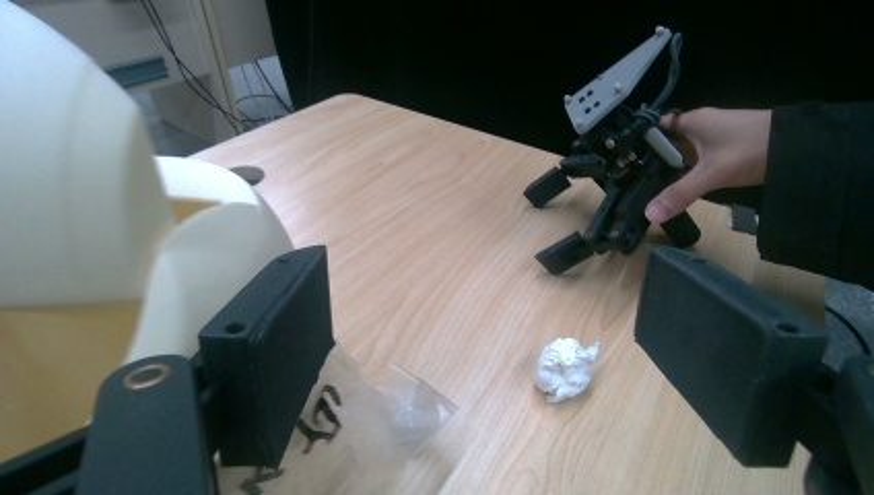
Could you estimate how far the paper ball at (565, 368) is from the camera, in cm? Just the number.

26.1

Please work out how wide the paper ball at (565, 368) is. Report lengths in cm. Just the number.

3.2

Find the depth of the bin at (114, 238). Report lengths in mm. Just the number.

91

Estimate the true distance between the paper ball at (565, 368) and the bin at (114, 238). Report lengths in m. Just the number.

0.232

